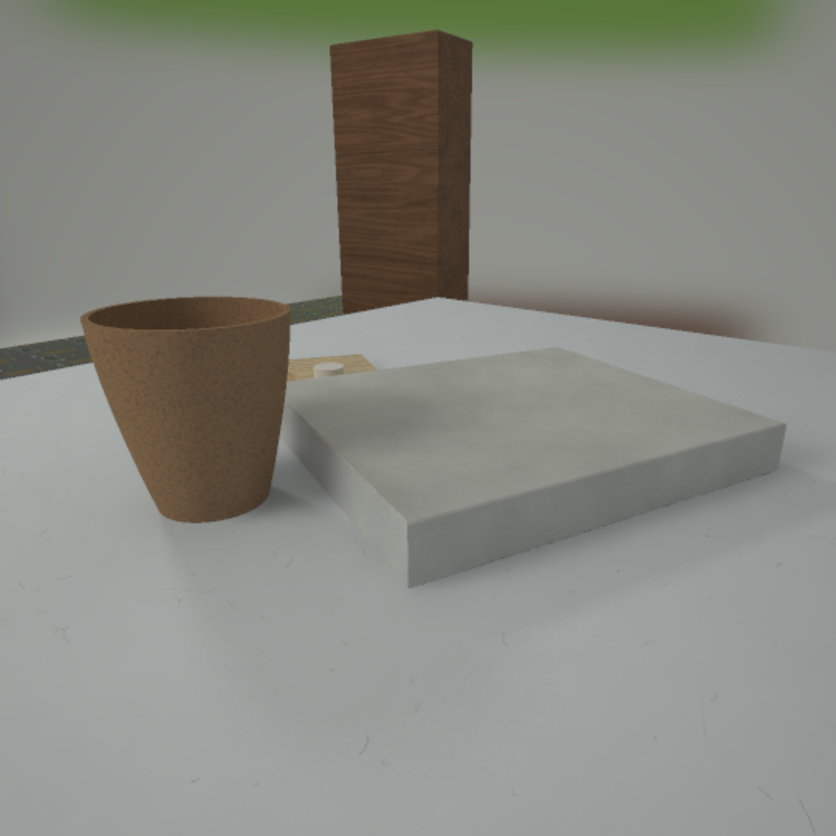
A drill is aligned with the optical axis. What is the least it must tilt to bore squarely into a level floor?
70 degrees
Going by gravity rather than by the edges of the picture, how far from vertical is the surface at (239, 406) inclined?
10 degrees
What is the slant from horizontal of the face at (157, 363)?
84 degrees
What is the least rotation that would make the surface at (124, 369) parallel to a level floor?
82 degrees
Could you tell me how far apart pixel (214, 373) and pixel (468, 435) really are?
114 mm
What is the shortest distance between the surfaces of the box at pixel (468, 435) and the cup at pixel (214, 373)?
15 mm
